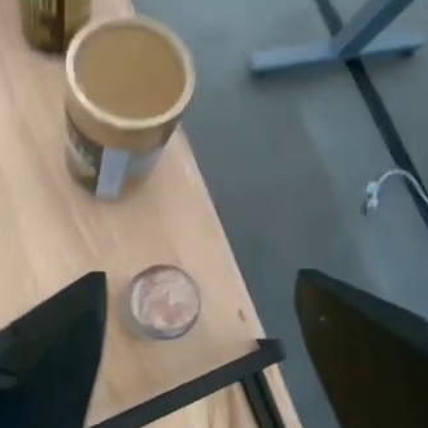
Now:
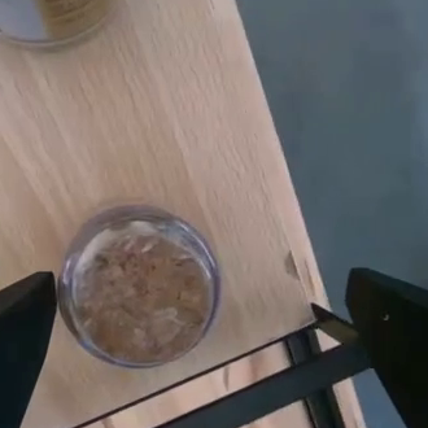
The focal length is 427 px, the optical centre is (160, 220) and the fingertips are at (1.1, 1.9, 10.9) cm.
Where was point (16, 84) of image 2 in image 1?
[95, 221]
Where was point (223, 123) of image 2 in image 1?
[201, 243]
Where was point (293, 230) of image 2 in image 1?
[242, 296]
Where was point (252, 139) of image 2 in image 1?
[217, 250]
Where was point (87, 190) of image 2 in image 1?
[128, 271]
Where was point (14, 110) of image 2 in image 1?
[94, 233]
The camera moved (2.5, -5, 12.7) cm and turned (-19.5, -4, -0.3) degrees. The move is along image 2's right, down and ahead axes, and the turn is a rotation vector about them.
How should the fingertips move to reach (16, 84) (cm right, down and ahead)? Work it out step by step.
In image 1: (95, 221)
Lens distortion: small
With the camera's turn undone = (95, 221) rotated by (19.5, 4, 0.3) degrees = (123, 70)
Shift in x = 123 − 16 = 107 px
Pixels from centre = 123 − 160 = -37 px
Depth = (focal length × move right − pixels from centre × move ahead) / shift = (427 × 2.5 − (-37) × 12.7) / 107 = (1067.5 − (-469.9)) / 107 = 1537.4 / 107 = 14.4 cm
Right of the camera = (x − centre x) × depth / focal length = (16 − 160) × 14.4 / 427 = -4.9 cm
Down from the camera = (y − centre y) × depth / focal length = (84 − 220) × 14.4 / 427 = -4.6 cm
From the fingertips = (right, down, depth) − fingertips = (-4.9, -4.6, 14.4) − (1.1, 1.9, 10.9) = (-6.0, -6.5, 3.5) cm
Would closing now pinch that exact spot? no
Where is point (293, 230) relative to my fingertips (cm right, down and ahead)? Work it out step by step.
In image 1: (242, 296)
Lens distortion: small
With the camera's turn undone = (242, 296) rotated by (19.5, 4, 0.3) degrees = (273, 150)
Shift in y = 150 − 230 = -80 px
Pixels from centre = 150 − 220 = -70 px
Depth = (focal length × move down − pixels from centre × move ahead) / shift = (427 × (-5) − (-70) × 12.7) / (-80) = (-2135 − (-889)) / (-80) = -1246 / (-80) = 15.6 cm
Right of the camera = (x − centre x) × depth / focal length = (293 − 160) × 15.6 / 427 = 4.9 cm
Down from the camera = (y − centre y) × depth / focal length = (230 − 220) × 15.6 / 427 = 0.4 cm
From the fingertips = (right, down, depth) − fingertips = (4.9, 0.4, 15.6) − (1.1, 1.9, 10.9) = (3.8, -1.5, 4.7) cm
Would closing now pinch that exact spot? no
